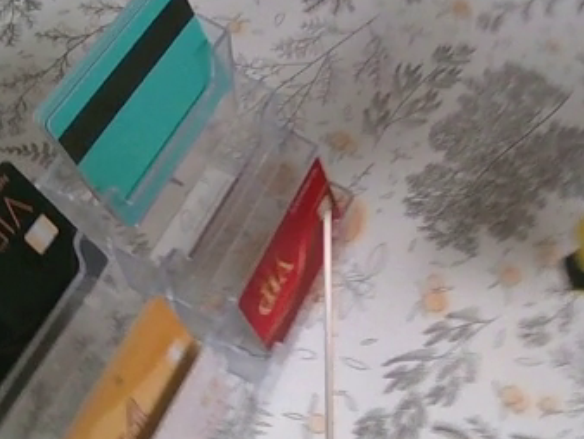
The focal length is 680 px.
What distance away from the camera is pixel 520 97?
0.425 m

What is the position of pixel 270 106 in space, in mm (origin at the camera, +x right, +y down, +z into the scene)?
(-12, -62, 380)

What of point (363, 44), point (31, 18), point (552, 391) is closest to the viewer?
point (552, 391)

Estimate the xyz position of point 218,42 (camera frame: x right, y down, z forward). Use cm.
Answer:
(-3.1, -7.5, 29.5)

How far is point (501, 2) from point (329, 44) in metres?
0.134

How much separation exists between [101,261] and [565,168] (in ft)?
0.927

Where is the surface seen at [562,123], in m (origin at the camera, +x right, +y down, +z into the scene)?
(0.169, -0.059, 0.420)

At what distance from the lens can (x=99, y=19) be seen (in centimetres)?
40.3

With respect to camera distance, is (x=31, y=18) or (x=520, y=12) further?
(x=520, y=12)

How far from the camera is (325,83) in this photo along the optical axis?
0.405 metres

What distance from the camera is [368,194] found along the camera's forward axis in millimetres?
371

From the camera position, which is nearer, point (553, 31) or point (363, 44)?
point (363, 44)

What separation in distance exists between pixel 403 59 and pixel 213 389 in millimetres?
246

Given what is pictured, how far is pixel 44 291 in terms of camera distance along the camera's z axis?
236mm

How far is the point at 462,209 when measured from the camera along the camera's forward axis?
1.232 feet

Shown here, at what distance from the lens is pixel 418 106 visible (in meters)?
0.408

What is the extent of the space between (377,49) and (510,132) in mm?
96

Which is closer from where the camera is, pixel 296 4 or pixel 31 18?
pixel 31 18

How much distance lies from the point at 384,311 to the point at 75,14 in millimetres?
245

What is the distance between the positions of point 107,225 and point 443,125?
225 mm

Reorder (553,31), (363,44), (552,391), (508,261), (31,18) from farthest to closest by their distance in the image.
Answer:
(553,31), (363,44), (31,18), (508,261), (552,391)

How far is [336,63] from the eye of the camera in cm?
41.5

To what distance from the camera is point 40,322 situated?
9.23 inches
